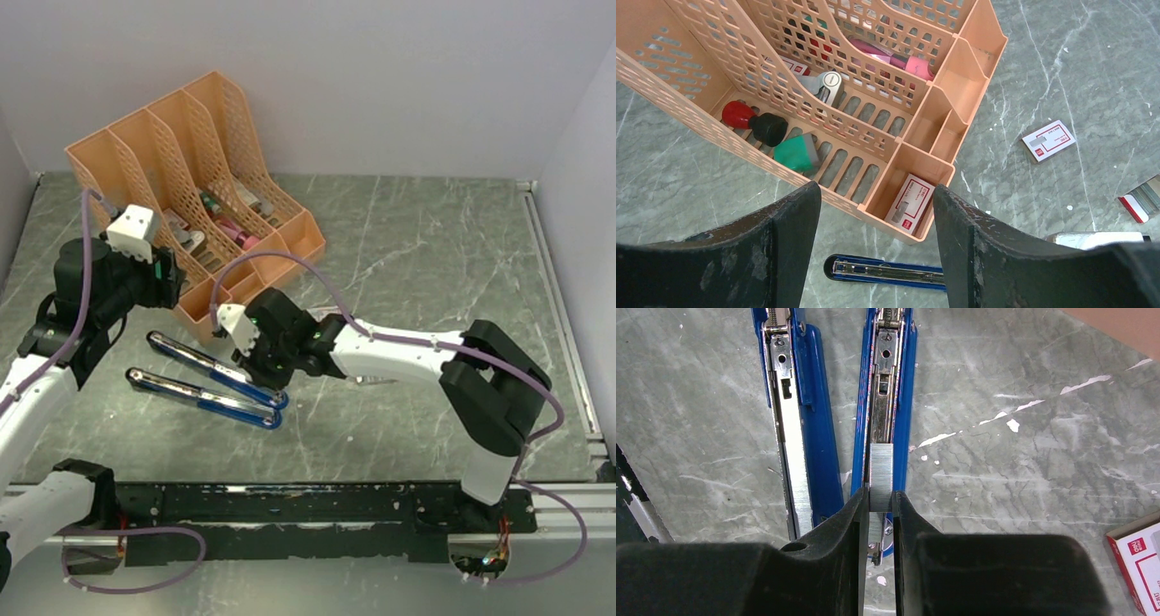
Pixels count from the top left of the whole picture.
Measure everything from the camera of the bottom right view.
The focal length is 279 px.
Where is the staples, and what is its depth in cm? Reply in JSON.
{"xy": [880, 467], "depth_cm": 15.1}
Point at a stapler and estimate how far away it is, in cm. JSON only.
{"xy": [902, 404], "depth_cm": 16.7}
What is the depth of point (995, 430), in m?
0.178
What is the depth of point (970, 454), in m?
0.182
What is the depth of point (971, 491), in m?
0.187
